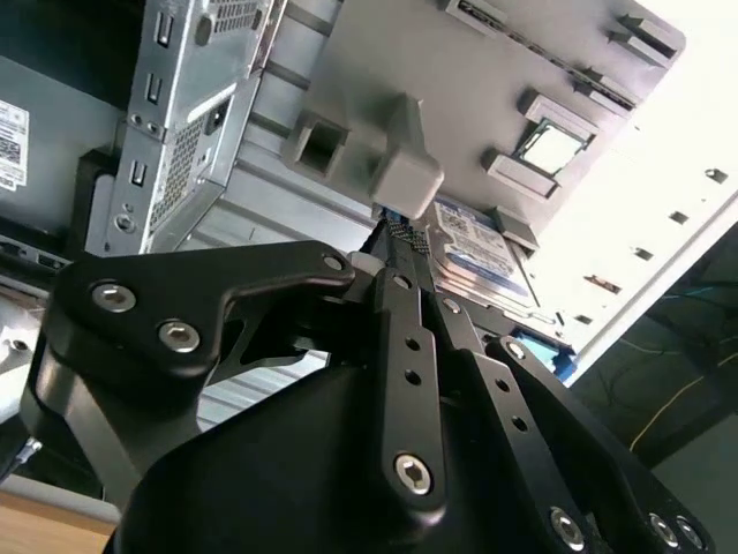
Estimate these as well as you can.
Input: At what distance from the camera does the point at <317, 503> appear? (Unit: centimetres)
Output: ~6.1 cm
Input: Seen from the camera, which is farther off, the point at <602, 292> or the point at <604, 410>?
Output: The point at <604, 410>
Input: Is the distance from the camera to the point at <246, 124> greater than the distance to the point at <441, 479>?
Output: Yes
